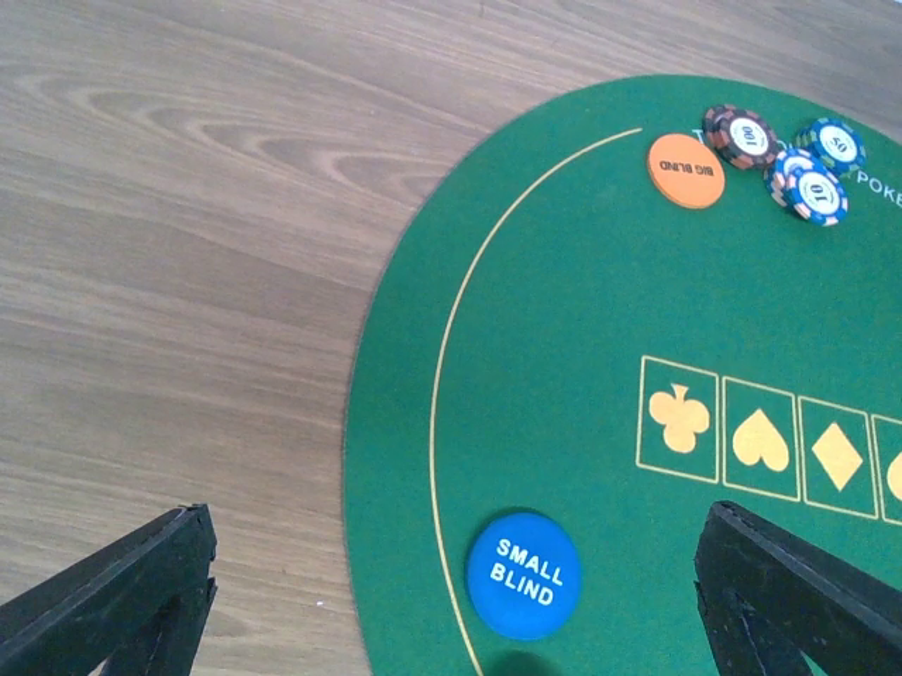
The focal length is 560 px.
For someone opposite the camera, to bring the orange disc closer to the blue chip seen at (524, 578), should I say move it to your left or right?
Answer: Right
Seen from the camera, does reaching the blue chip seen at (524, 578) from its left put the hand between the orange disc and the blue chip seen at (524, 578)?
Answer: No
